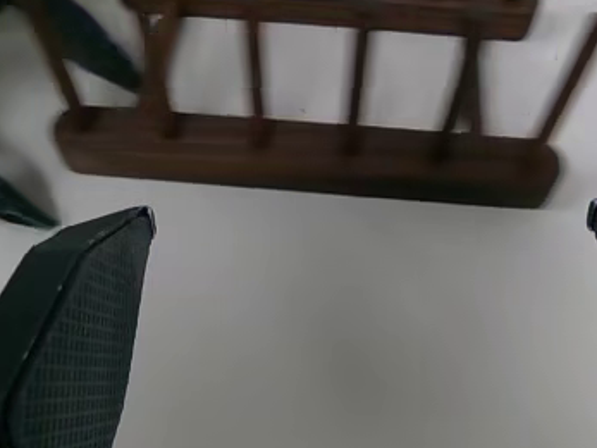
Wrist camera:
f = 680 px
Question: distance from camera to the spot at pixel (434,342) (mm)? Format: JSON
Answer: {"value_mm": 251}

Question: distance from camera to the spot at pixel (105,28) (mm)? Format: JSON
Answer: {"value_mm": 322}

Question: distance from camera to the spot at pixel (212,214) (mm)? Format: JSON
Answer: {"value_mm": 277}

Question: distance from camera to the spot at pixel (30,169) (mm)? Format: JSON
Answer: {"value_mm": 285}

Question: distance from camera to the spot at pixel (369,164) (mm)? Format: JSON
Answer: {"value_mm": 269}

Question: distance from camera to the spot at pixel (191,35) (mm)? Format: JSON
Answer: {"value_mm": 322}

